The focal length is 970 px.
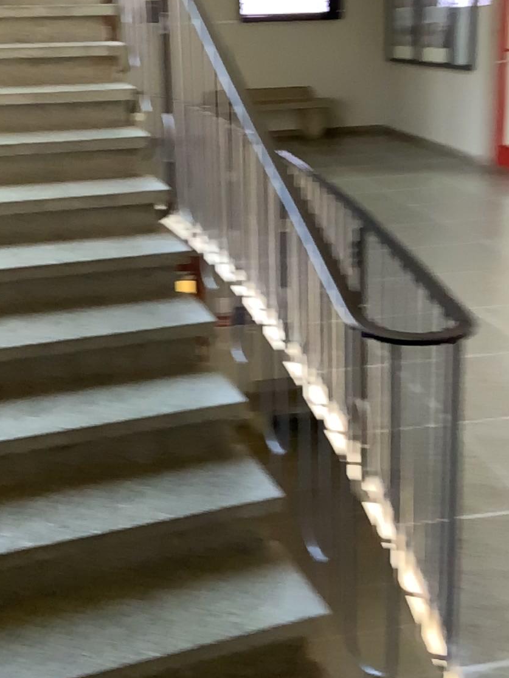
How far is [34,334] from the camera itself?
2.99 meters

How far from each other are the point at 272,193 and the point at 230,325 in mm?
636

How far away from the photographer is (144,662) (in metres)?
2.25

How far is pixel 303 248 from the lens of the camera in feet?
8.05

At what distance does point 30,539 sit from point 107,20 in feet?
8.30

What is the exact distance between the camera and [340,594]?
7.85 ft

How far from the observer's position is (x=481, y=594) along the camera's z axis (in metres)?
2.67

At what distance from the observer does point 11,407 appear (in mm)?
2824

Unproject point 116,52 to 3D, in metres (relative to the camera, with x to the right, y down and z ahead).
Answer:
(-0.57, -1.18, 3.94)

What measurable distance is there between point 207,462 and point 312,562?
0.43 meters

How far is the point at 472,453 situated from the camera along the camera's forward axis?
11.3 ft

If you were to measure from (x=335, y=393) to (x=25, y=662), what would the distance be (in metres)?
0.92

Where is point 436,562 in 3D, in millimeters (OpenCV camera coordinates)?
(429, 527, 2346)

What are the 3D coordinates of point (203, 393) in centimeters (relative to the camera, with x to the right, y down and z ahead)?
(-15, 16, 289)

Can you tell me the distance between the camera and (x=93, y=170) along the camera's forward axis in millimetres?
3586

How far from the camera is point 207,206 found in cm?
319
